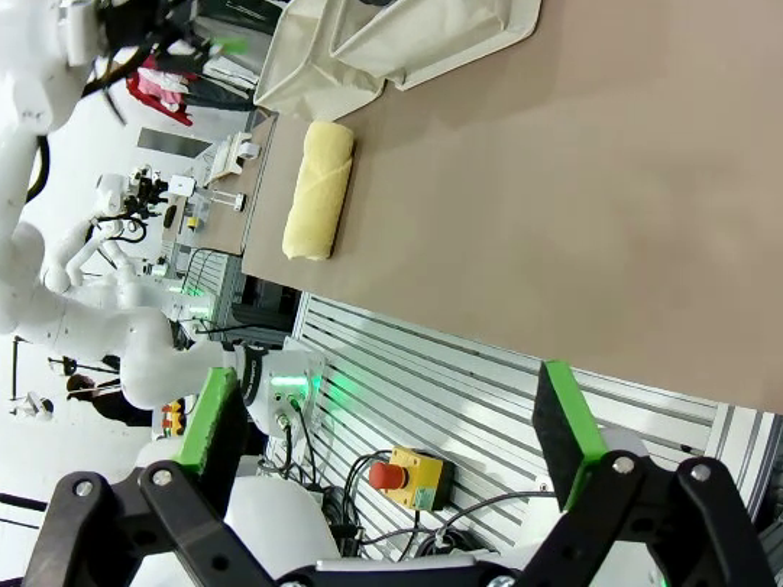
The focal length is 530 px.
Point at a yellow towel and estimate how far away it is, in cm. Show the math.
Pixel: (313, 219)
Edges: (305, 256), (334, 124)
Size in the image = sqrt((334 - 305)^2 + (256 - 124)^2) = 135 px
Real size ≈ 21.0 cm
Distance from the camera = focal length * real size / size in the image = 530 * 21.0 / 135 = 82.4 cm
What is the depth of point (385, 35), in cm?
58.4
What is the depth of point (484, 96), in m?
0.57
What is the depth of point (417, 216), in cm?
63.0
